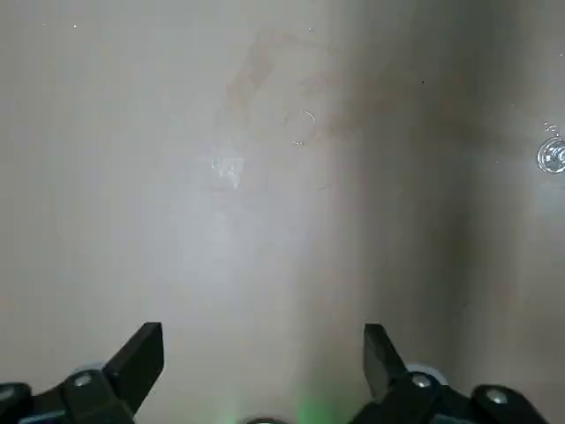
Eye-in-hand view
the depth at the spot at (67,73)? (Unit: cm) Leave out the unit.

54.0

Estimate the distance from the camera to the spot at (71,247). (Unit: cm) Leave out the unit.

61.4

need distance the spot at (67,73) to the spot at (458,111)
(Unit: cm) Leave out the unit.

62.6

